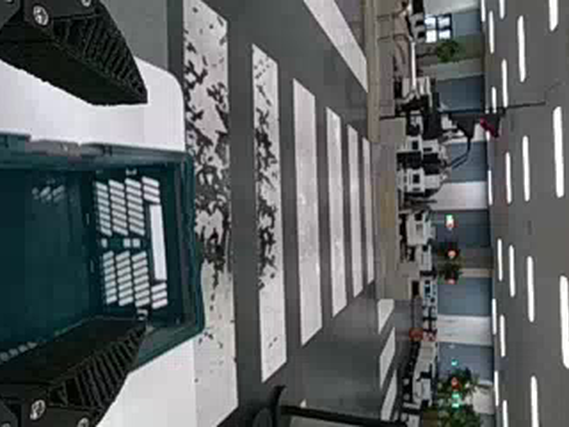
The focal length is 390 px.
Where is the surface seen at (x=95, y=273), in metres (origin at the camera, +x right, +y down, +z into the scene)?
(-0.241, 0.076, 0.492)

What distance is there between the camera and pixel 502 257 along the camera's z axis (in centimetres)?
1099.8

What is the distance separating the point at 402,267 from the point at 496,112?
11.628 feet

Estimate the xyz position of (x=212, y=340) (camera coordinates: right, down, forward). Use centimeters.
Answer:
(-38.0, 67.4, 204.4)

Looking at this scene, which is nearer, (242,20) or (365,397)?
(242,20)

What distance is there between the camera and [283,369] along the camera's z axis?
2.882 m

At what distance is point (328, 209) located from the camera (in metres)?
4.048

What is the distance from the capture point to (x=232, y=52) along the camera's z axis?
232.1cm

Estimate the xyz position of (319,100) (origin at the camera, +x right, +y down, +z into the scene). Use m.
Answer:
(0.349, -1.134, 3.859)

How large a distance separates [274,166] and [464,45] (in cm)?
1379.3

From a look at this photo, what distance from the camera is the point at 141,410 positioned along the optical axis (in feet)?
1.845

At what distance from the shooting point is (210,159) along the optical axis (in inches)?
81.81

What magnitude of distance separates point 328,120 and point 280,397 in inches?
108.49

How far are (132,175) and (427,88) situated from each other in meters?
9.253

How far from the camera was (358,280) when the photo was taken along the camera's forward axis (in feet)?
17.175

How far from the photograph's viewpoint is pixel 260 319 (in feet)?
8.397

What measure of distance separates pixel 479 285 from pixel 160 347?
15.517 meters

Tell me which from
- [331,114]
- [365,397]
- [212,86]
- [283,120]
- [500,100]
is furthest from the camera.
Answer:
[500,100]

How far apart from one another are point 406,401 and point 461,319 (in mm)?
6339

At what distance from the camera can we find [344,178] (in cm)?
471.8

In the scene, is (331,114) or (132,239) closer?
(132,239)

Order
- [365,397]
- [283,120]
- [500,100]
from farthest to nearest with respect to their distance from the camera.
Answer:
1. [500,100]
2. [365,397]
3. [283,120]

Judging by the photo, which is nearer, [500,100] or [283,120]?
[283,120]
